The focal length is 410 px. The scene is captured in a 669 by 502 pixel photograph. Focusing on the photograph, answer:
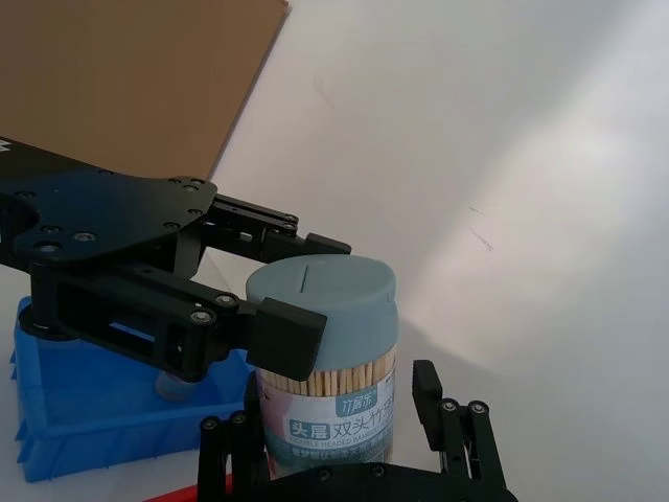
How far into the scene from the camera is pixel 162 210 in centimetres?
14.0

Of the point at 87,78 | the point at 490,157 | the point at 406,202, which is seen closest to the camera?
the point at 490,157

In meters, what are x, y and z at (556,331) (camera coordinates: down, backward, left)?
(0.079, -0.403, -0.221)

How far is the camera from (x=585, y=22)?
1.390 feet

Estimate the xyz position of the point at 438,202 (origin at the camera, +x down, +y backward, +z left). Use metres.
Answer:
(-0.061, -0.514, -0.133)

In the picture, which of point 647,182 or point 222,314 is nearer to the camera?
point 222,314

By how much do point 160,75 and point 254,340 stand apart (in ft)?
2.416

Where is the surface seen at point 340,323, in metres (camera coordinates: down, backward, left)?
(0.019, -0.109, -0.002)

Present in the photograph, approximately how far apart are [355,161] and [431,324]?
26.5cm

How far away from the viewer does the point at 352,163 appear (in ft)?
2.029

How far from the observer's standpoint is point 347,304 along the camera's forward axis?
109 millimetres

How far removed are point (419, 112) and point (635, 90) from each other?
23.7cm

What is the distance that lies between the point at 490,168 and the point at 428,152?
0.295 ft

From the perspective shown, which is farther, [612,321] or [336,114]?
[336,114]

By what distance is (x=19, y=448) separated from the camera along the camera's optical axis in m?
0.366

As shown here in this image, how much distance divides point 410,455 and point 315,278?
0.444 meters

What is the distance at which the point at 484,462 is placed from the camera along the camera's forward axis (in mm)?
122

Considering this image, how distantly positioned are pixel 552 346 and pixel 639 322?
7.6 centimetres

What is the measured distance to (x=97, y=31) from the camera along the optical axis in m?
0.623

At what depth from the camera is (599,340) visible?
1.237ft

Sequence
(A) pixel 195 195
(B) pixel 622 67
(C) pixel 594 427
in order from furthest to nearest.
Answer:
(B) pixel 622 67 → (C) pixel 594 427 → (A) pixel 195 195

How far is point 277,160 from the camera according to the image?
0.740 meters

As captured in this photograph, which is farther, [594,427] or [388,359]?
[594,427]
